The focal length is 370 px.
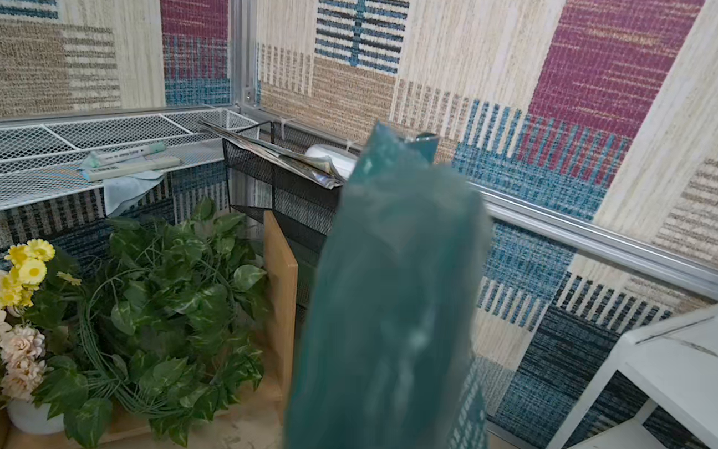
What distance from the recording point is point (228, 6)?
2.276ft

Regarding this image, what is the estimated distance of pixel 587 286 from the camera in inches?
22.45

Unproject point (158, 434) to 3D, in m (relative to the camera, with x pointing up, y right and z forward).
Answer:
(-0.267, -0.274, 0.485)

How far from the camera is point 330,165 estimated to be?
1.597 ft

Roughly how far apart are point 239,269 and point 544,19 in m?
0.489

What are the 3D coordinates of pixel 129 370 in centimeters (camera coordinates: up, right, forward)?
(-16.6, -27.9, 43.9)

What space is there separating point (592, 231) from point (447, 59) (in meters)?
0.309

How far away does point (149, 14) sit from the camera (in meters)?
0.577

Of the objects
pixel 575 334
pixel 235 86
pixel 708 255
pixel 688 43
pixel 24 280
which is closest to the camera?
pixel 24 280

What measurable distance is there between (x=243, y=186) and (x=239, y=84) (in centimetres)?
19.5

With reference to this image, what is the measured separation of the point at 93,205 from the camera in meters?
0.583

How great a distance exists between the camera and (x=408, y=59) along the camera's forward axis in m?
0.595

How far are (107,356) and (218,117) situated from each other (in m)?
0.426

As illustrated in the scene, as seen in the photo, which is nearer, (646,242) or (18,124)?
(18,124)

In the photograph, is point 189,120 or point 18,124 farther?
point 189,120

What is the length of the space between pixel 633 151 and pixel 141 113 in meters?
0.696

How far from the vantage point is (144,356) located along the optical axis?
1.450 ft

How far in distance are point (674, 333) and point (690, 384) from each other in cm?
8.2

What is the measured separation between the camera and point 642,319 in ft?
1.798

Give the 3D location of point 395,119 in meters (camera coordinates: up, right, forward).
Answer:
(0.159, 0.059, 0.637)

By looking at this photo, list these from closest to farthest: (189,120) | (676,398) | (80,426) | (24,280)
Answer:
(676,398) < (24,280) < (80,426) < (189,120)

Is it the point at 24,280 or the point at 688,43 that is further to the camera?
the point at 688,43

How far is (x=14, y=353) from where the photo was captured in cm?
37.6
